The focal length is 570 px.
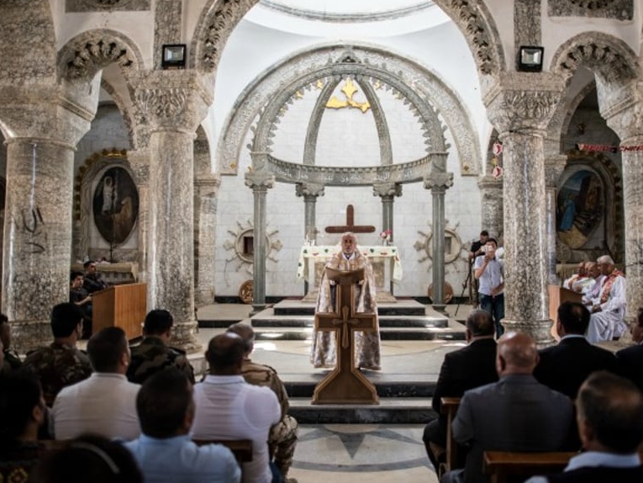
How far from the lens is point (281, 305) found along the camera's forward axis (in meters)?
11.1

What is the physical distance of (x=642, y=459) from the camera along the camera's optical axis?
7.18ft

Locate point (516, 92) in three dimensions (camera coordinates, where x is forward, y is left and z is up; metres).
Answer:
(7.02, -2.42, 1.85)

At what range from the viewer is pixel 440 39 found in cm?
1291

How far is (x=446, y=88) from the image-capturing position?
13.8m

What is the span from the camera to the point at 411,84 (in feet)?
45.0

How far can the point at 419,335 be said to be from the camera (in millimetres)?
9321

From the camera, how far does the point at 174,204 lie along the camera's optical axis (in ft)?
23.0

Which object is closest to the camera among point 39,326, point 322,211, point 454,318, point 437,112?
point 39,326

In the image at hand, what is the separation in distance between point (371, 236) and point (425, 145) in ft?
10.4

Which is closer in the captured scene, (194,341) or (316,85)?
(194,341)

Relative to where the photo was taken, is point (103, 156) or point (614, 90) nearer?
point (614, 90)

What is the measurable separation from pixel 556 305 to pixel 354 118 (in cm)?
1050

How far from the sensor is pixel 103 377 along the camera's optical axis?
2.70 metres

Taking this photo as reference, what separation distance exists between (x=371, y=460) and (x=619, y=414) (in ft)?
10.4

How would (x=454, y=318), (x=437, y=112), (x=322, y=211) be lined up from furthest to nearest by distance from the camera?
(x=322, y=211)
(x=437, y=112)
(x=454, y=318)

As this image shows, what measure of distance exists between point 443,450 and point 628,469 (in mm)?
2180

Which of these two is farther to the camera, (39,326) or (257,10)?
(257,10)

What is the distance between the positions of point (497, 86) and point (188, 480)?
6466 mm

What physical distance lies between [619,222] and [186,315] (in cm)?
1254

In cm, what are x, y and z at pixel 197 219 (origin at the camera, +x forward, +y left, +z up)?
(1413, 307, 55)

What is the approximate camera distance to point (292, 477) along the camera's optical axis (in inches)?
166

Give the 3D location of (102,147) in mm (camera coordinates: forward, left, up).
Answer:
(15612, 5945, 2551)
